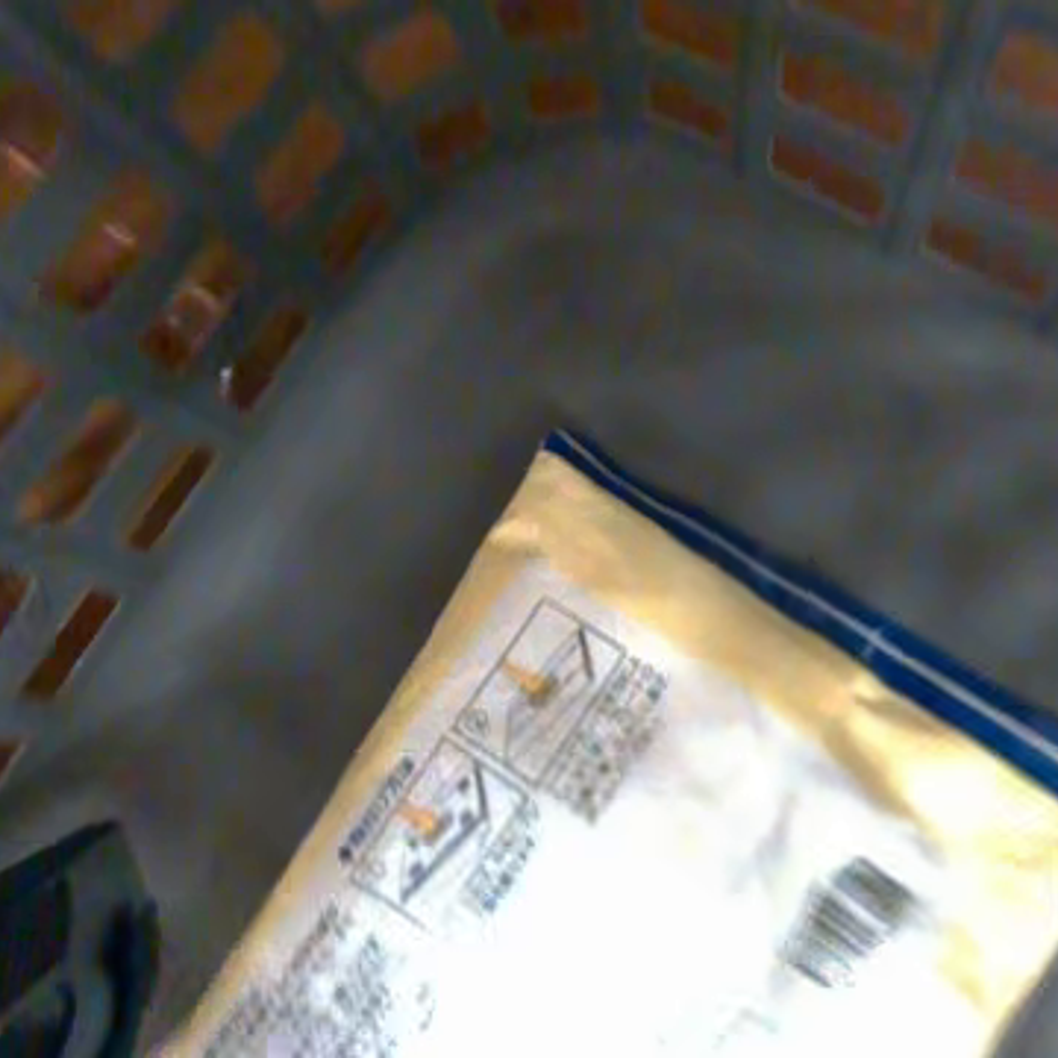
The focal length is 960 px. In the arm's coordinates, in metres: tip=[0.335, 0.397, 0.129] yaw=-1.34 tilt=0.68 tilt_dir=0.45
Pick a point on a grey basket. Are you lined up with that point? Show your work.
Grey basket: pixel (30, 295)
Going straight down, the gripper lands at: (698, 802)
Error right in the image ≈ -0.099 m
Error up in the image ≈ 0.080 m
Image right, in the arm's axes = (cos(yaw), sin(yaw)) = (cos(-1.34), sin(-1.34)) = (0.229, -0.973)
Image up, in the arm's axes = (-sin(yaw), cos(yaw)) = (0.973, 0.229)
Move = error right × image right + error up × image up = -0.099 × (0.229, -0.973) + 0.080 × (0.973, 0.229) = (0.055, 0.115) m
New position = tip + move = (0.335, 0.397) + (0.055, 0.115) = (0.390, 0.512) m
Length of the move = √(0.055² + 0.115²) = 0.127 m
Lined up (within 0.02 m)? 0.127 ≥ 0.02, so no
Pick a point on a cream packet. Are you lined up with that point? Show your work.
Cream packet: pixel (680, 794)
Going straight down, the gripper lands at: (698, 802)
Error right in the image ≈ -0.003 m
Error up in the image ≈ 0.001 m
Image right, in the arm's axes = (cos(yaw), sin(yaw)) = (cos(-1.34), sin(-1.34)) = (0.229, -0.973)
Image up, in the arm's axes = (-sin(yaw), cos(yaw)) = (0.973, 0.229)
Move = error right × image right + error up × image up = -0.003 × (0.229, -0.973) + 0.001 × (0.973, 0.229) = (0.000, 0.003) m
New position = tip + move = (0.335, 0.397) + (0.000, 0.003) = (0.335, 0.400) m
Length of the move = √(0.000² + 0.003²) = 0.003 m
Lined up (within 0.02 m)? 0.003 < 0.02, so yes
